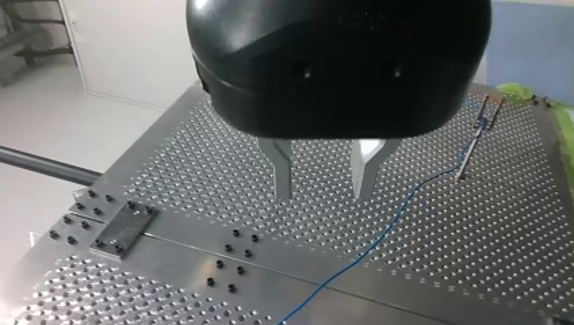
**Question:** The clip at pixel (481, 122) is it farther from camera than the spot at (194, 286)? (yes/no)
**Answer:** Yes.

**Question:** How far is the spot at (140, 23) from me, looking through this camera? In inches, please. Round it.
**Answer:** Roughly 69 inches from the viewpoint.

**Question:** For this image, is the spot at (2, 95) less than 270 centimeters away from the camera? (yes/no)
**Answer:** Yes.

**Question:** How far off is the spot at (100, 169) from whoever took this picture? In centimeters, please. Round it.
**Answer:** I'd estimate 171 centimeters.

